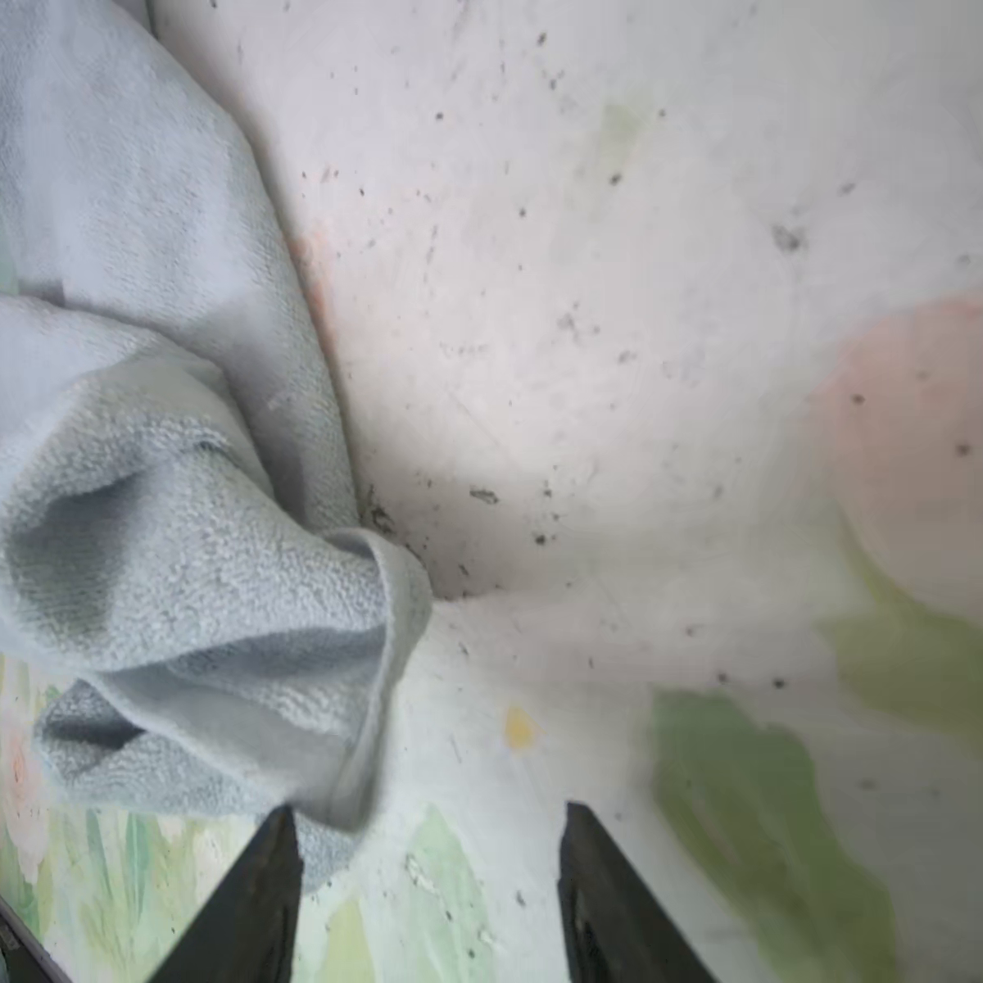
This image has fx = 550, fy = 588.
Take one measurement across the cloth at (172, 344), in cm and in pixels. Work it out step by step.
Physical span ≈ 20.3 cm
Edge pixels: (143, 809), (189, 76)
Span in the image = sqrt((189 - 143)^2 + (809 - 76)^2) = 734 px
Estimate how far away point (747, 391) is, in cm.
9.1
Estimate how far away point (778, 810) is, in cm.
9.0
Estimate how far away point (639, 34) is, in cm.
10.1
